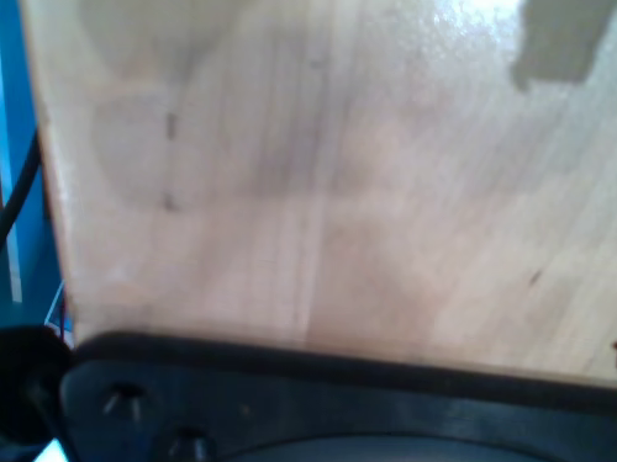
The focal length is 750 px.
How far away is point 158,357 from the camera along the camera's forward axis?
0.426ft

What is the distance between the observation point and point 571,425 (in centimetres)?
13.7

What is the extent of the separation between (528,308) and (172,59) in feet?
0.232

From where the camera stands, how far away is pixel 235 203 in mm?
114

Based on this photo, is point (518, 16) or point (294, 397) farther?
point (294, 397)

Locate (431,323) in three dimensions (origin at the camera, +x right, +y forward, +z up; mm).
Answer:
(21, 130, -16)

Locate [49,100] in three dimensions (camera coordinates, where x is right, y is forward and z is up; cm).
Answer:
(-3.6, 10.3, 1.8)

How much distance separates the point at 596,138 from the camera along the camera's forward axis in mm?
105

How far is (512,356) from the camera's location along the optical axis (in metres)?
0.135

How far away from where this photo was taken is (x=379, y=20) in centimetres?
9.5

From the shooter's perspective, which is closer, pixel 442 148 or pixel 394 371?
pixel 442 148

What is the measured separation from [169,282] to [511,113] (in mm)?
60

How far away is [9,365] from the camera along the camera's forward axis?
142 mm

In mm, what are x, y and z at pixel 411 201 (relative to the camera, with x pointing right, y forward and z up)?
(15, 113, 4)

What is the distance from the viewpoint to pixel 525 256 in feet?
0.392

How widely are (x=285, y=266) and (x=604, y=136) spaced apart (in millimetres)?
51

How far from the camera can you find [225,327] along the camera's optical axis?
13.2 cm

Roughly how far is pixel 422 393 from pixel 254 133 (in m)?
0.058

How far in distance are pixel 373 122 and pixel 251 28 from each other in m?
0.021

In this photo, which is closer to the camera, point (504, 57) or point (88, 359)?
point (504, 57)
